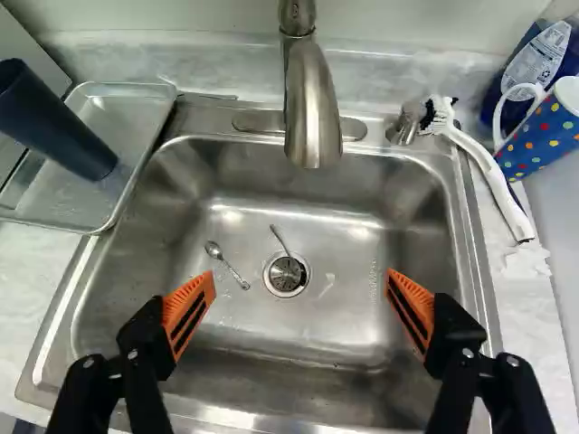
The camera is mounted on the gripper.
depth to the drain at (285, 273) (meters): 0.538
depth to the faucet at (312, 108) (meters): 0.171
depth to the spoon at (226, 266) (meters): 0.540
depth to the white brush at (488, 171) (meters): 0.357
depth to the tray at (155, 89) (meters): 0.436
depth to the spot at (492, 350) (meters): 0.274
